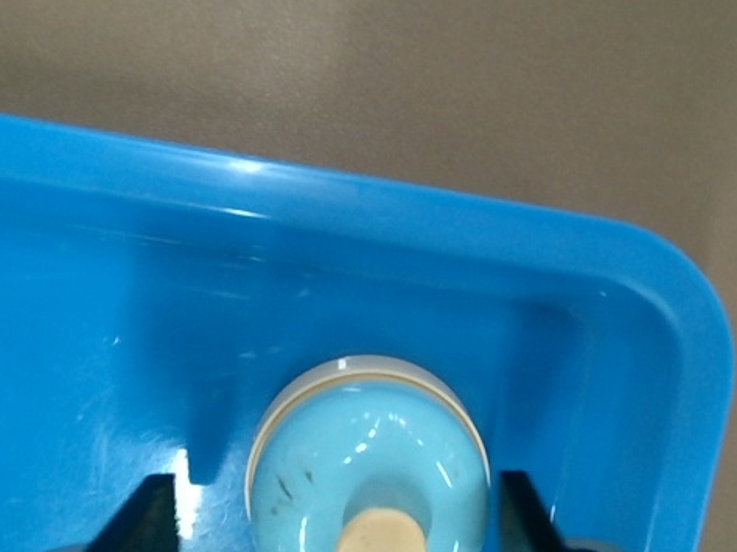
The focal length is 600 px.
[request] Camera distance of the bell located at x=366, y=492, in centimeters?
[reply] Around 13.3 cm
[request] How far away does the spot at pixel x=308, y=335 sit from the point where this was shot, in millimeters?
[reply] Around 166 mm
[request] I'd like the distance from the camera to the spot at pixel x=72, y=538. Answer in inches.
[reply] Around 6.7 in
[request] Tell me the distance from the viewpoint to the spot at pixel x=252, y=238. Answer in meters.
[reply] Around 0.150 m
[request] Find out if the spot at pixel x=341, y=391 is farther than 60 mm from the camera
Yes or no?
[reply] Yes
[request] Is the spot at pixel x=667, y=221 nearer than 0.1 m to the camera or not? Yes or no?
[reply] No
